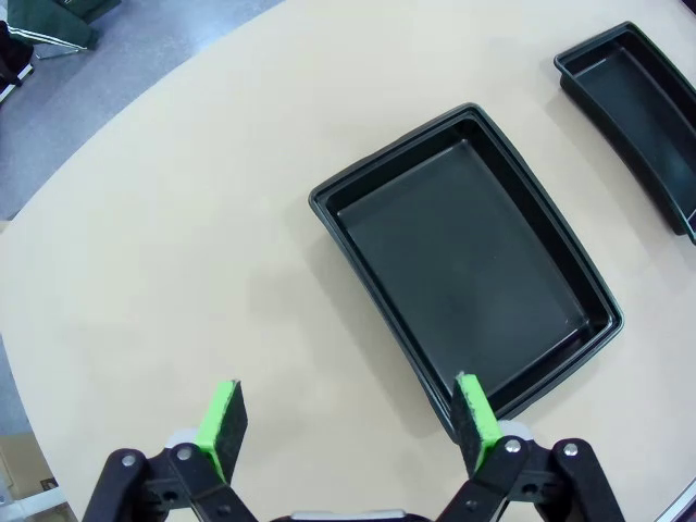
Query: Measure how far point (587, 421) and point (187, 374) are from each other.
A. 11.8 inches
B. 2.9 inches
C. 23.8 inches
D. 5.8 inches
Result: A.
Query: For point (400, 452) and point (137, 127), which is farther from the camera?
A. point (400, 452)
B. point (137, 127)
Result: B.
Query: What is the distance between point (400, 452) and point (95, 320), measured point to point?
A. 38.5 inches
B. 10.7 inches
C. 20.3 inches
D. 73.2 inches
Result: B.
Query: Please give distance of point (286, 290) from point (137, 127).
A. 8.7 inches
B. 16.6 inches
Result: A.
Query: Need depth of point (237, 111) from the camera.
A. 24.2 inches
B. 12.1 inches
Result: B.
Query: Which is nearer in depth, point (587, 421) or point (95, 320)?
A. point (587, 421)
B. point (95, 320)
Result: A.
